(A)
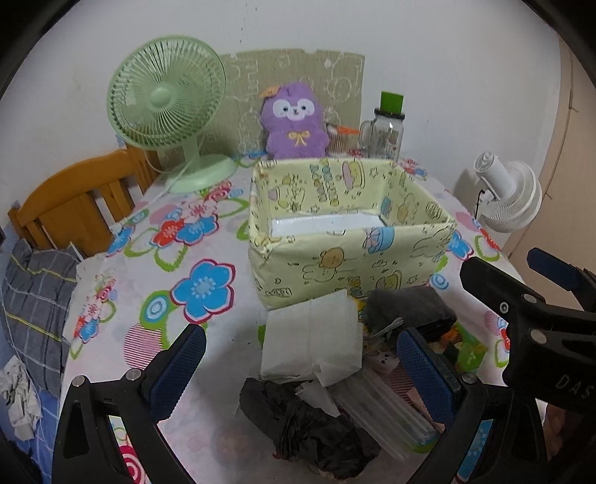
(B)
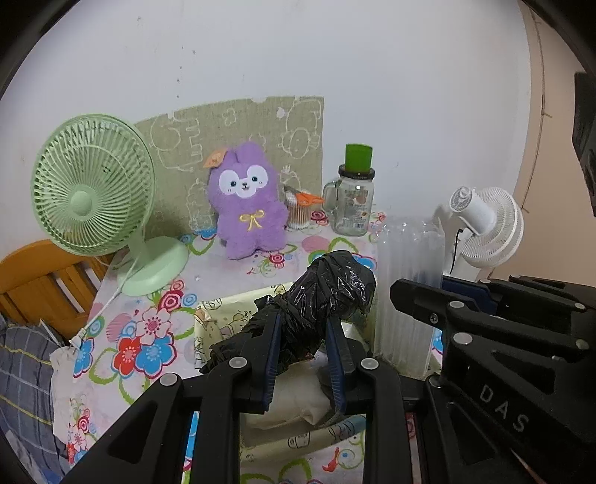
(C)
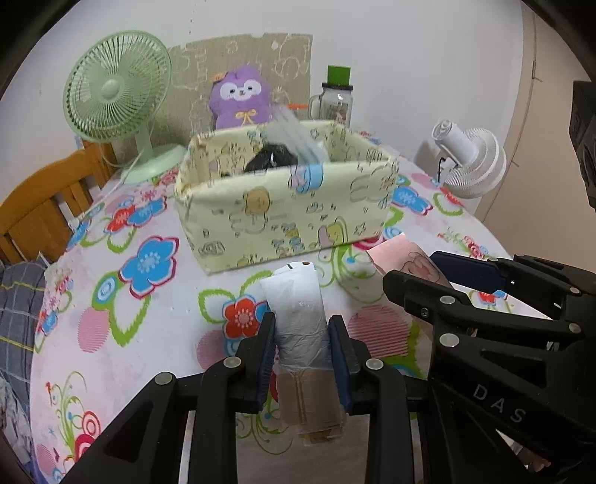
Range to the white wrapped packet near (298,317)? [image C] 110 mm
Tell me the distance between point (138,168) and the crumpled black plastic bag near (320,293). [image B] 276 mm
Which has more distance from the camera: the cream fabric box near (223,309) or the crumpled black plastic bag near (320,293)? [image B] The cream fabric box
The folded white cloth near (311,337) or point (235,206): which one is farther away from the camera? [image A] Point (235,206)
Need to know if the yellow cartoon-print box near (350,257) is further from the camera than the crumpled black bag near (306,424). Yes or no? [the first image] Yes
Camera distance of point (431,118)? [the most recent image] 615 mm
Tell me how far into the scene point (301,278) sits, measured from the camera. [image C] 123 mm
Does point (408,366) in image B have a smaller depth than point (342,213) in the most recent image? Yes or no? Yes
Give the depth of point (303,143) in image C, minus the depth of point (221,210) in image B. -171 mm
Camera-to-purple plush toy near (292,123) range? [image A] 415 mm
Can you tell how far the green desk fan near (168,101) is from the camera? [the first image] 246 mm
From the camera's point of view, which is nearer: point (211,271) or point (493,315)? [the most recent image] Point (493,315)
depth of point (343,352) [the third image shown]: 84 mm
